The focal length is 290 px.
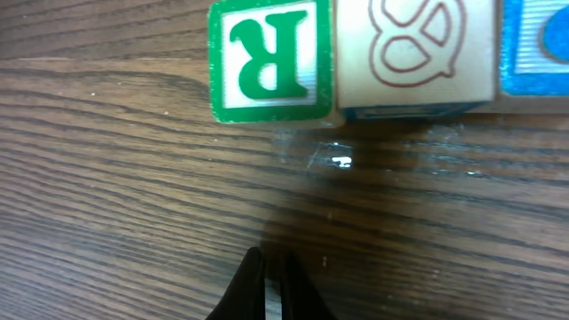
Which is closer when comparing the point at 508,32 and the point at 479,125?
the point at 508,32

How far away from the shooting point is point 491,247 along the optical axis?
82mm

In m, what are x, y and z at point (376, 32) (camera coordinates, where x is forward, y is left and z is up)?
(0.059, -0.020, 0.026)

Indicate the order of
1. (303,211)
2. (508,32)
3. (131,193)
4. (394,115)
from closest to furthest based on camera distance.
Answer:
(508,32)
(394,115)
(303,211)
(131,193)

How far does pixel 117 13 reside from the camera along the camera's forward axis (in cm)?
11.6

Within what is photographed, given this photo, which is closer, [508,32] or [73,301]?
[508,32]

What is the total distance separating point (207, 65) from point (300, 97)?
0.06 meters

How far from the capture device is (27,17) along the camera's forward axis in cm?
13.0

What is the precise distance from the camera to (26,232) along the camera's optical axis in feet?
0.45

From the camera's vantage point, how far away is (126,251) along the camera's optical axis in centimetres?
11.9

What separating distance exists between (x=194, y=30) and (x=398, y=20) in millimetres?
76

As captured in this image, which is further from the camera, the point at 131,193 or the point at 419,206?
the point at 131,193

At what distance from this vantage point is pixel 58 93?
127 mm

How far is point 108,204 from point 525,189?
0.15 meters

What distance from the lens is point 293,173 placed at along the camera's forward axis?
97mm

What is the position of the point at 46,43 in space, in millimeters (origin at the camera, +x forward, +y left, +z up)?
(127, 105, 52)

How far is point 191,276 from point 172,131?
0.185 ft

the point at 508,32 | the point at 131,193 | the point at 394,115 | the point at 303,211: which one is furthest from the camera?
the point at 131,193

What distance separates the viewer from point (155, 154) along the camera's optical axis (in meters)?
0.11

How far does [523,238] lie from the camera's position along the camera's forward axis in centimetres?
7.9

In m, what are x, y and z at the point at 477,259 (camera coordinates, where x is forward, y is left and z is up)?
(0.083, -0.057, -0.029)

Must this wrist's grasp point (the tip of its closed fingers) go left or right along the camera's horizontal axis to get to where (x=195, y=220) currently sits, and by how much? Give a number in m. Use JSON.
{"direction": "left", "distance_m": 0.033}

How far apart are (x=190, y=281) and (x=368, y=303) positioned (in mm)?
66

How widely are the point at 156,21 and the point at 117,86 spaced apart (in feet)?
0.10

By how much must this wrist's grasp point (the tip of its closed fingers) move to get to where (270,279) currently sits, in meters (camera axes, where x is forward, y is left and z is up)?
(0.007, 0.004, -0.008)

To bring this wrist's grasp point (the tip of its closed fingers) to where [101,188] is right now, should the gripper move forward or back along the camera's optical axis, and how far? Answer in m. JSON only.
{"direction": "forward", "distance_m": 0.027}

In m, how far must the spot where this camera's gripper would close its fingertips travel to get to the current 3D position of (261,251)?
0.01
